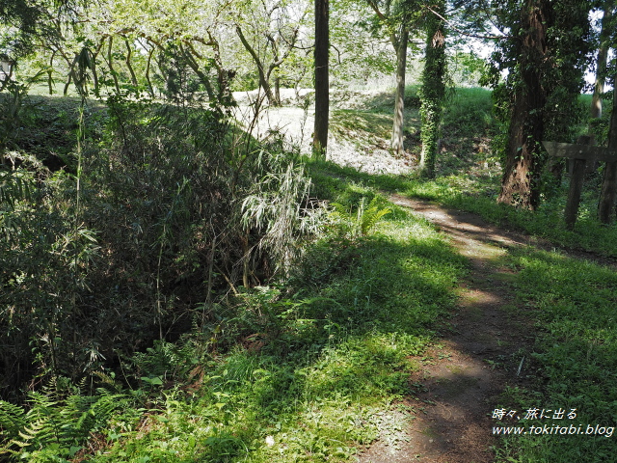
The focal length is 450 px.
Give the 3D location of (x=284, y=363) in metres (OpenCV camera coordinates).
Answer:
(-0.21, 1.18, 4.01)

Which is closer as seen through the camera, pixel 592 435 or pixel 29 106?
pixel 592 435

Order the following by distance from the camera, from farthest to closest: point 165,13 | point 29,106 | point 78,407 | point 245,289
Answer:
point 165,13, point 245,289, point 29,106, point 78,407

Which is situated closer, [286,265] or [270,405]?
[270,405]

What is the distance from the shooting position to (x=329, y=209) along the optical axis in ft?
25.9

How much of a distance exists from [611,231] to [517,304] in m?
5.21

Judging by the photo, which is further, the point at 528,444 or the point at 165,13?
the point at 165,13

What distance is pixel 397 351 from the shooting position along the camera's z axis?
412cm

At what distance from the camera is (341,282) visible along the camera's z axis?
216 inches

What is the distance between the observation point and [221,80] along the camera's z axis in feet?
21.2

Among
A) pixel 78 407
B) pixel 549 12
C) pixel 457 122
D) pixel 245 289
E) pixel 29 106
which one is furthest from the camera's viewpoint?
pixel 457 122

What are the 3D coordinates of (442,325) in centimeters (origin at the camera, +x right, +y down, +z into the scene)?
(139, 97, 467)

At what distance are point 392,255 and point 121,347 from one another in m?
3.65

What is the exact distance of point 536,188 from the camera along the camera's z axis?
9570 mm

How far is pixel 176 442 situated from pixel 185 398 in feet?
2.14

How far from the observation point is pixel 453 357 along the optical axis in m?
4.14

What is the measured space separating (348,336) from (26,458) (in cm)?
274

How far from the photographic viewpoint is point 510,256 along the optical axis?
22.0ft

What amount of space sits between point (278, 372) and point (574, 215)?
7046 mm

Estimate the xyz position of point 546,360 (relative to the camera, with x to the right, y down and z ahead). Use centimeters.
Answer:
(206, 112, 394)

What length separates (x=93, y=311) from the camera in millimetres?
5153

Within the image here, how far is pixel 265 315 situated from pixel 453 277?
253 centimetres

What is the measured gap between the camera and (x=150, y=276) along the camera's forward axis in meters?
5.48
